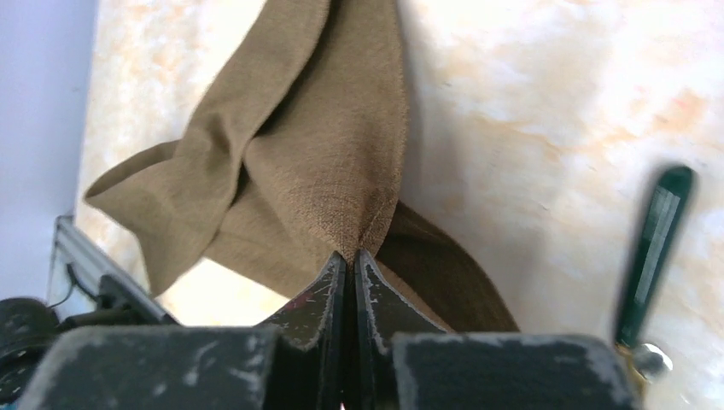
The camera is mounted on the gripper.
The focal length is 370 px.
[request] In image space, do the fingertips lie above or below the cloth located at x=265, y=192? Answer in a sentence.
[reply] The fingertips appear below the cloth located at x=265, y=192 in the frame.
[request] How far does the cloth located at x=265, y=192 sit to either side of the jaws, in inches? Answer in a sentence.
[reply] The left-right offset of the cloth located at x=265, y=192 with respect to the end effector is 2.5 in left.
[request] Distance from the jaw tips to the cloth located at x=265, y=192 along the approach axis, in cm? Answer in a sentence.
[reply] The approach depth from the fingertips to the cloth located at x=265, y=192 is about 9.6 cm.
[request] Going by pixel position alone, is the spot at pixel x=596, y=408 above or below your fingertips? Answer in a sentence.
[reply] The spot at pixel x=596, y=408 appears below the fingertips in the photo.
